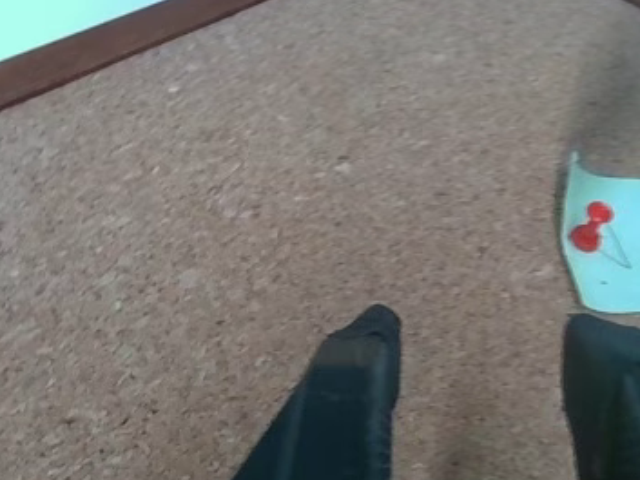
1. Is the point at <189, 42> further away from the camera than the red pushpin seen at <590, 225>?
Yes.
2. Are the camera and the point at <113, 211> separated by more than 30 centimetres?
No.
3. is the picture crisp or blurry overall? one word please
blurry
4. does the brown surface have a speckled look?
yes, it's speckled
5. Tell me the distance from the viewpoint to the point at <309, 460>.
~6.6 centimetres.
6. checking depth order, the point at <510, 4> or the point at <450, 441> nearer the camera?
The point at <450, 441>.
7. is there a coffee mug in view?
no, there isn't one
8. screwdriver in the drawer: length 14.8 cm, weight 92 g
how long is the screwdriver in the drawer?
14.8 cm
